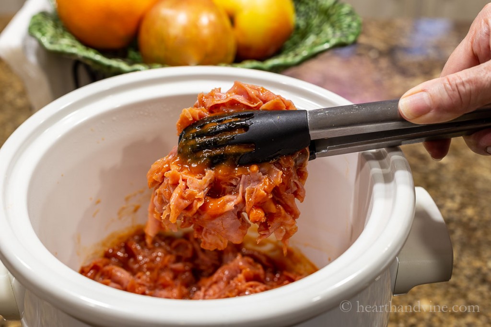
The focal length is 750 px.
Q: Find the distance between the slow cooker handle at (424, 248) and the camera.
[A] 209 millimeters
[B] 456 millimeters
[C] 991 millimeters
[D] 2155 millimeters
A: B
